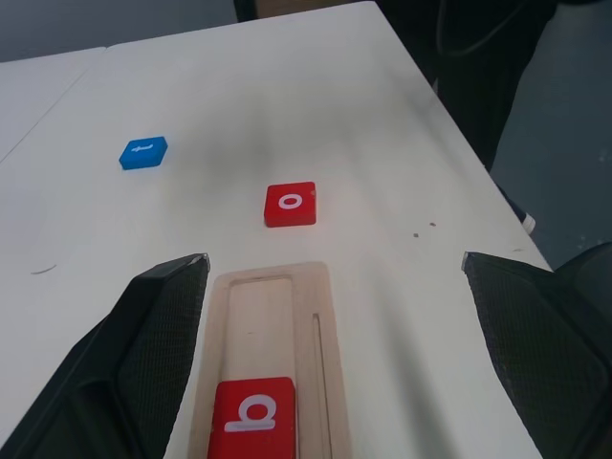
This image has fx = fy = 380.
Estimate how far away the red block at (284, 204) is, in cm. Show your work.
Physical size ≈ 3.1 cm
Edges: (265, 206), (315, 202)
Apparent size = √((315 - 265)² + (206 - 202)²) = 50 px
Depth = focal length × physical size / apparent size = 380 × 3.1 / 50 = 23.6 cm
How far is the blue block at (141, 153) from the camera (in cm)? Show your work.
Physical size ≈ 3.6 cm
Edges: (121, 156), (165, 150)
Apparent size = √((165 - 121)² + (156 - 150)²) = 44 px
Depth = focal length × physical size / apparent size = 380 × 3.6 / 44 = 31.1 cm
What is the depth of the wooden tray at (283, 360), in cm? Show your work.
Physical size ≈ 6.0 cm
Edges: (202, 360), (339, 360)
Apparent size = 339 - 202 = 137 px
Depth = focal length × physical size / apparent size = 380 × 6.0 / 137 = 16.6 cm
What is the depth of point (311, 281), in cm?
19.0
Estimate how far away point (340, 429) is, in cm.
13.9
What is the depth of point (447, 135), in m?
0.276
